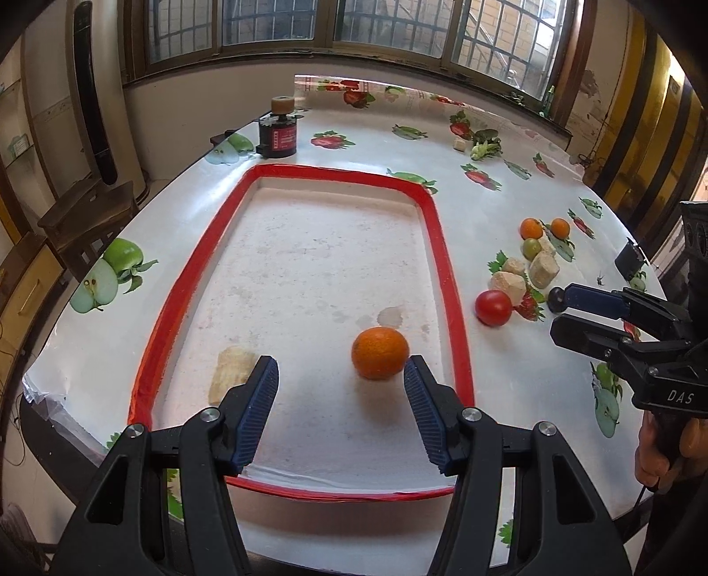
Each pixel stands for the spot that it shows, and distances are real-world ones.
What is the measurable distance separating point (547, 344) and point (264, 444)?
26.4 centimetres

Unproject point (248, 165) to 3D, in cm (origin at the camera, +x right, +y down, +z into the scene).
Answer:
(-13.1, -17.9, 34.6)

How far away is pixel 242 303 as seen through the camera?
20.4 centimetres

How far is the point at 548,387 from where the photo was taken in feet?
0.592

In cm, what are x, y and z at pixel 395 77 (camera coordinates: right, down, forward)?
(27.0, -104.2, 101.4)

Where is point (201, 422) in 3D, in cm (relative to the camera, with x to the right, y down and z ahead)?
(-4.3, 4.1, 6.9)

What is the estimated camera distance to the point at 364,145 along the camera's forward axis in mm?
420

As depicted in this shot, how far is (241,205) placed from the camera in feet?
0.926

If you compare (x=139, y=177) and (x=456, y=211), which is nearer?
(x=456, y=211)

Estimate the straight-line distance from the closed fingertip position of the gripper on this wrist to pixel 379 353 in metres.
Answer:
0.035

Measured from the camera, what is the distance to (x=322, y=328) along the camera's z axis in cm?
19.9

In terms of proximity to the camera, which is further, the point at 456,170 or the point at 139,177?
the point at 139,177

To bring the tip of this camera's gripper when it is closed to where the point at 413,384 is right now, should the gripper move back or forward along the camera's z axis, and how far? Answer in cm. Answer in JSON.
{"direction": "back", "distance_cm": 2.6}

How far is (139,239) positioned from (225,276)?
0.116m

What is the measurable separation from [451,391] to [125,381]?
0.211m

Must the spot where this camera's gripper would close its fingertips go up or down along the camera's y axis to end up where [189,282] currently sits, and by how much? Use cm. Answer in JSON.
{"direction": "up", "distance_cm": 4.1}

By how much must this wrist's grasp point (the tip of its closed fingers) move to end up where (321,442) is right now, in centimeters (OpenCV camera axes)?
(-1.1, 5.8, 1.8)

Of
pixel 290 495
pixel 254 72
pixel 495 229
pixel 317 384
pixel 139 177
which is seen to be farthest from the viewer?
pixel 139 177

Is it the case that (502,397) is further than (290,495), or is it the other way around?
(502,397)

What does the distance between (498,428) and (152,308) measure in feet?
0.800

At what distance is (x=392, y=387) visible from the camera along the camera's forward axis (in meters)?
0.176

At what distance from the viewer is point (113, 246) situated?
202 millimetres

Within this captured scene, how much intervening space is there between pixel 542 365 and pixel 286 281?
24.5 cm

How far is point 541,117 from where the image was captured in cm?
90.8

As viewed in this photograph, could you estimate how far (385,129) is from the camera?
493 mm

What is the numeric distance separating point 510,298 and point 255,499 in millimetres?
259

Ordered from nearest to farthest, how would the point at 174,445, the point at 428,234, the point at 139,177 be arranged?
the point at 174,445
the point at 428,234
the point at 139,177
